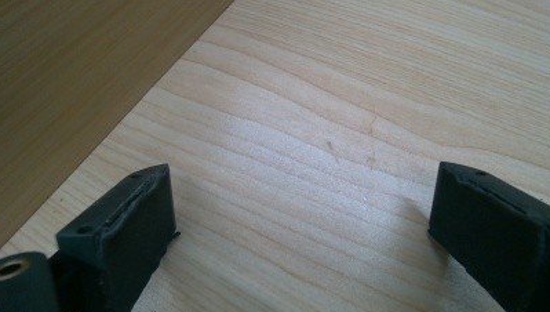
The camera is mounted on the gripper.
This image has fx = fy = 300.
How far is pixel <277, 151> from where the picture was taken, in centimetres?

Depth: 11 cm.

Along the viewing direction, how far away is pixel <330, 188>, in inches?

About 4 in.

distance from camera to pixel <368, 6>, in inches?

Somewhere near 6 in.

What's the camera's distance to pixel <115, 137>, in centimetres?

About 12 cm.

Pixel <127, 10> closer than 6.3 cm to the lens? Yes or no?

no

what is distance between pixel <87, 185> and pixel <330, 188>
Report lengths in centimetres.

Estimated: 9 cm.

